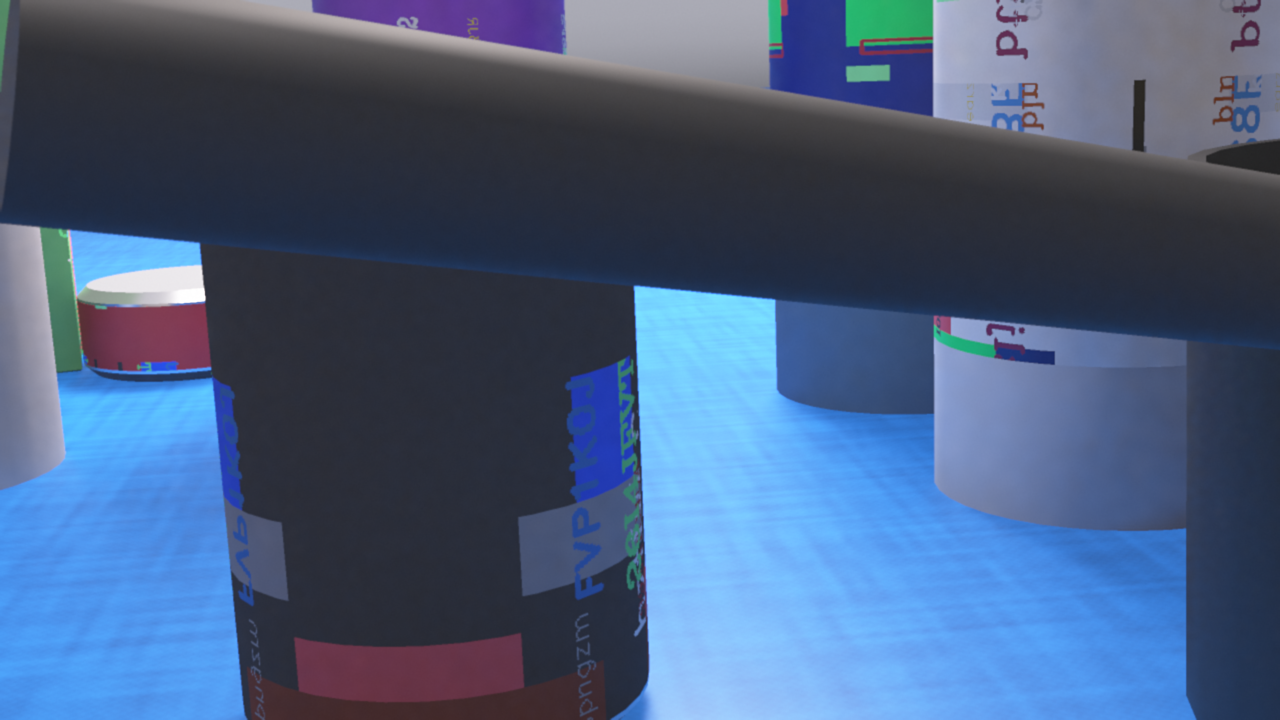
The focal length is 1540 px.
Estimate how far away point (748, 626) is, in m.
0.316
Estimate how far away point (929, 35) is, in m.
0.468
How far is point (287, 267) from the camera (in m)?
0.235
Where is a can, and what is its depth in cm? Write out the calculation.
Location: (428, 489)
Edges: (223, 488), (641, 472)
Span in pixels = √((641 - 223)² + (488 - 472)²) = 418 px
Actual span ≈ 7.1 cm
Depth = focal length × actual span / span in pixels = 1540 × 7.1 / 418 = 26.2 cm
